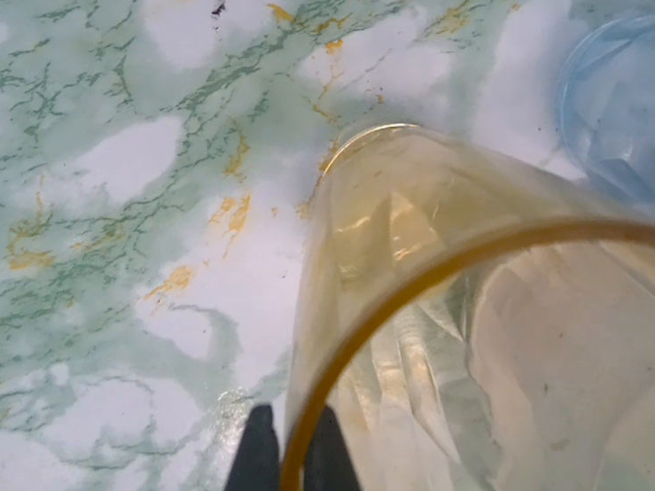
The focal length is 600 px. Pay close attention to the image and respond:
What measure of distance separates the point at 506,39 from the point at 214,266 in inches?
5.21

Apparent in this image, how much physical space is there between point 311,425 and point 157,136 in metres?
0.15

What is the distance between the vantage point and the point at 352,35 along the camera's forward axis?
0.20 m

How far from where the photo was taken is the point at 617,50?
206 millimetres

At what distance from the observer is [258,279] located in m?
0.23

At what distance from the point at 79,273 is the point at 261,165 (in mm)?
79

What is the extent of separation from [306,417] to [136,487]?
197 millimetres

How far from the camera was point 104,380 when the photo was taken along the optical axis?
0.24 metres

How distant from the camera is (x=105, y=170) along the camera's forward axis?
0.702ft

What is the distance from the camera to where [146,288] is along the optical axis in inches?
9.06

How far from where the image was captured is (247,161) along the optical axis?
8.54 inches

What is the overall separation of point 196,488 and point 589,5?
22.7cm

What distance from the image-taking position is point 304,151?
0.22m

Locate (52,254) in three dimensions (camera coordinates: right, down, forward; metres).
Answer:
(-0.103, 0.002, 0.223)

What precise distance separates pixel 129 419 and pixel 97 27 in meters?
0.14

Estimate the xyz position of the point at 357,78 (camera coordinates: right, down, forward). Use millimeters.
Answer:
(11, -57, 210)

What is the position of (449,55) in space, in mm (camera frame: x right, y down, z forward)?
(44, -65, 210)

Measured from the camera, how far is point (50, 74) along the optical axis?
201mm
